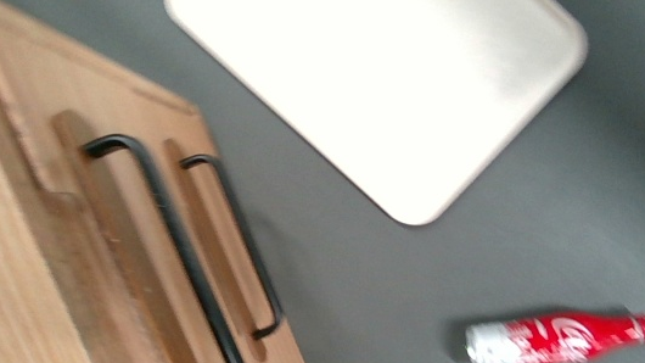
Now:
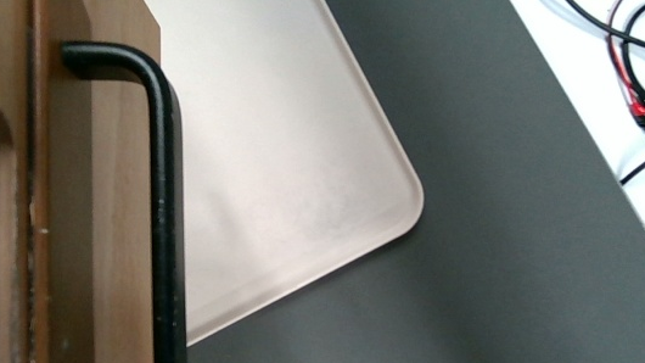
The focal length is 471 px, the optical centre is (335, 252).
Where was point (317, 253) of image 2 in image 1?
[506, 111]
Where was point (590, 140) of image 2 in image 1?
out of view
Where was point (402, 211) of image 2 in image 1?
[564, 52]
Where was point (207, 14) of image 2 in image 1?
out of view
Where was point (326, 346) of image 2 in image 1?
[536, 179]
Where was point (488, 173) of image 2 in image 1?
out of view
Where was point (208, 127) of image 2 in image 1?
[389, 45]
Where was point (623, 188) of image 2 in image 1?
out of view
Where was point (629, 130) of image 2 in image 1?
out of view
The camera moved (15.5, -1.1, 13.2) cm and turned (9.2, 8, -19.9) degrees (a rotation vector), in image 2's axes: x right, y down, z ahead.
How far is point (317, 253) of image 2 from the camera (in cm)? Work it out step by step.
In image 1: (506, 111)
Lens distortion: small
With the camera's turn undone = (506, 111) rotated by (-9.2, -8, 19.9) degrees = (455, 244)
Parallax in x = 455 - 317 = 138 px
Pixels from centre = 455 - 335 = 120 px
Depth = (focal length * move right - pixels from centre * move ahead) / parallax = (471 * 15.5 - 120 * 13.2) / 138 = (7300.5 - 1584) / 138 = 5716.5 / 138 = 41.4 cm
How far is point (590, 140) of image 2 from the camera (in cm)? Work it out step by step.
In image 1: out of view, so can't triangulate
Depth ~ 41.7 cm
